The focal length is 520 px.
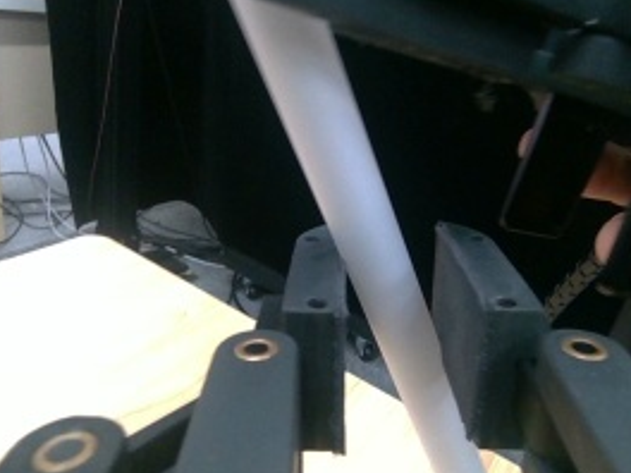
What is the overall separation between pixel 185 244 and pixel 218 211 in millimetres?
185

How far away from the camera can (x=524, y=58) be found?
0.207 feet

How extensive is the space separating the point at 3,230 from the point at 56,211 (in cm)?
20.9

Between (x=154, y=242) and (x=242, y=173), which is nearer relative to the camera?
(x=242, y=173)

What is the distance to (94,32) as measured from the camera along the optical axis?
3.943ft

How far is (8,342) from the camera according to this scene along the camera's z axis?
0.41 meters

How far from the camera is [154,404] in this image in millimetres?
385

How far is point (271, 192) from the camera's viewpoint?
138.2cm

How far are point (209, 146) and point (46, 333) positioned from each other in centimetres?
108.3

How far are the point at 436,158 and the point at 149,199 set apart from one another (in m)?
0.86

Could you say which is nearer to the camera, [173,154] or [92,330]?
[92,330]

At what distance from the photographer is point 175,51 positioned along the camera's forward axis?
1337mm

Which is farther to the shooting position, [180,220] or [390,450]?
[180,220]

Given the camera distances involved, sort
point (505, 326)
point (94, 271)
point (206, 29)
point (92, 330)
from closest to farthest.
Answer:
point (505, 326) → point (92, 330) → point (94, 271) → point (206, 29)

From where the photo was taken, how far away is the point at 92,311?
464mm

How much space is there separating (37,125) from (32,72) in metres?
0.14

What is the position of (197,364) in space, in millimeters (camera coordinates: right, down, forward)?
(-97, 105, 429)

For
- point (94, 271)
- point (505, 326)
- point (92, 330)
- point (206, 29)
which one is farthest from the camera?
point (206, 29)

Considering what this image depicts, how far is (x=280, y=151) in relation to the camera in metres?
1.32

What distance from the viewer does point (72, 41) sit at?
1185 mm

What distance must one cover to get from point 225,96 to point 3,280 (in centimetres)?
97.4

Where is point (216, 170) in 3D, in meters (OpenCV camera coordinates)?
(-0.278, -0.185, 1.473)

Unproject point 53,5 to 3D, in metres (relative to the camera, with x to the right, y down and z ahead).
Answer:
(-0.561, -0.495, 1.125)
